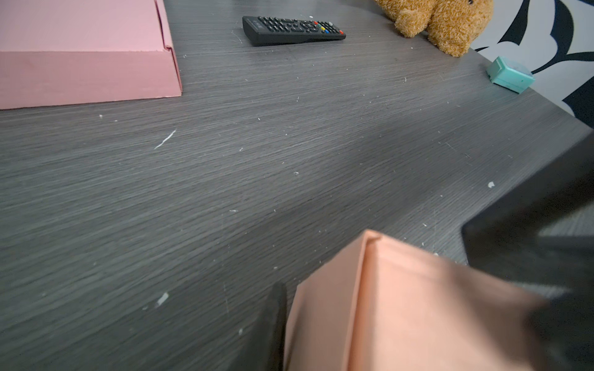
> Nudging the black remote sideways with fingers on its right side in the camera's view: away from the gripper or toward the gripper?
Away from the gripper
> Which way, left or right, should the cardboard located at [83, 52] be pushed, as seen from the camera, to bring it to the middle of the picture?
Right
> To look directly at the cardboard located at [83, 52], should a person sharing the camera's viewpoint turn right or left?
Left
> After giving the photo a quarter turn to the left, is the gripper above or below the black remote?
Above
